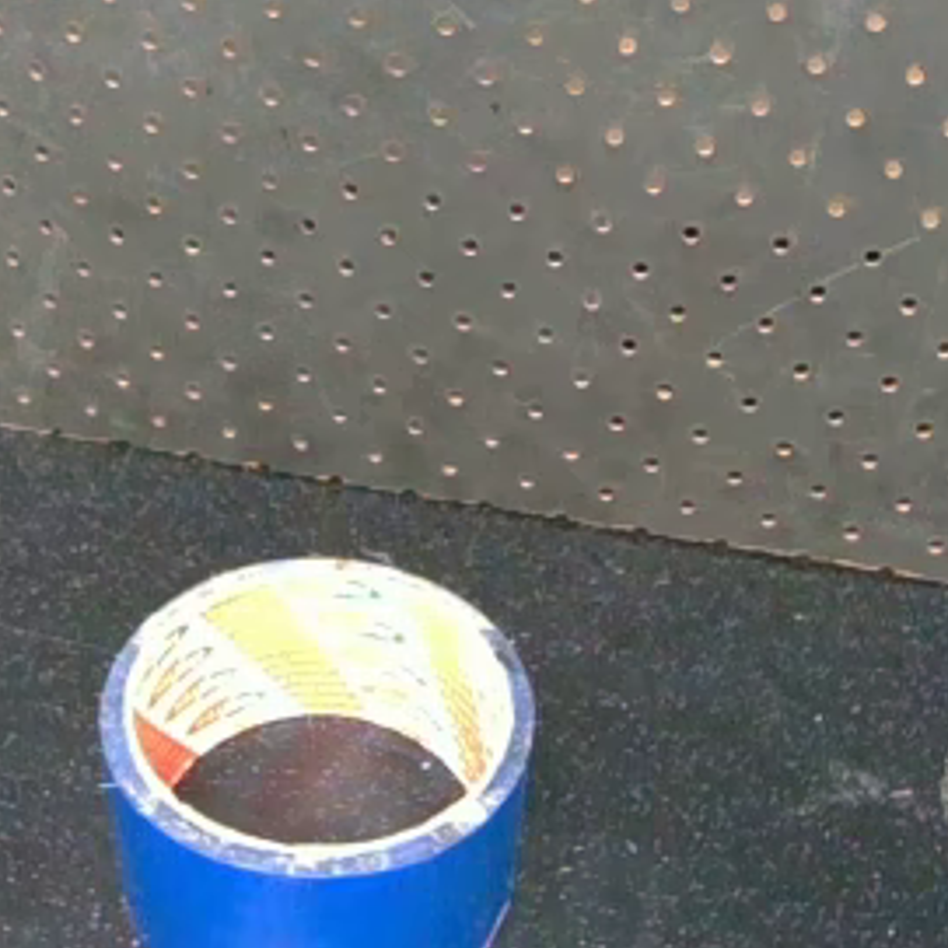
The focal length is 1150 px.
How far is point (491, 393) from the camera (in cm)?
37.0
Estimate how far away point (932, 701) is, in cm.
31.8
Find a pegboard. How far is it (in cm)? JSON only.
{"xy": [862, 176], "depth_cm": 31.6}
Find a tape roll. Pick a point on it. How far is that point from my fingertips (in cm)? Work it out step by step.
Where the fingertips would meet: at (427, 709), depth ≈ 9.9 cm
Tape roll: at (309, 641), depth ≈ 28.4 cm
Ahead = object depth - fingertip depth = 28.4 - 9.9 = 18.5 cm
Right of the fingertips ≈ -2.9 cm
Down from the fingertips ≈ 4.0 cm
Straight-line distance = sqrt(ahead^2 + right^2 + down^2) = sqrt(18.5^2 + (-2.9)^2 + 4.0^2) = 19.1 cm
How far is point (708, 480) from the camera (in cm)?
36.4
